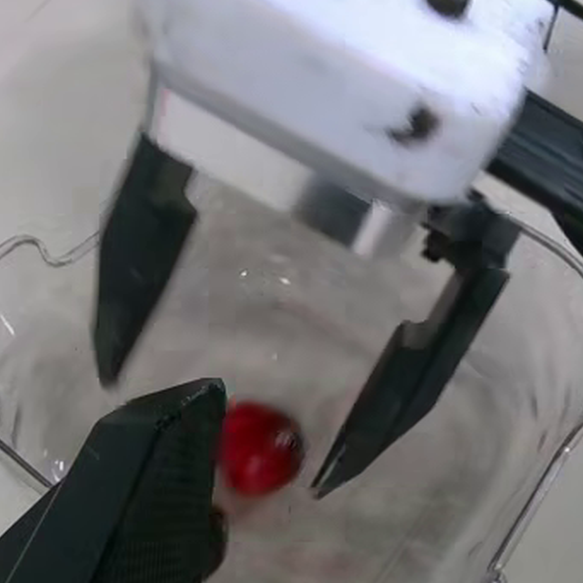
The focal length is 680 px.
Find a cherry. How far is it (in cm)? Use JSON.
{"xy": [260, 436], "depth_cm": 21.9}
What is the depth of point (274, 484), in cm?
22.2
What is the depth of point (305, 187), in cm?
10.0
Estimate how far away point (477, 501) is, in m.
0.24
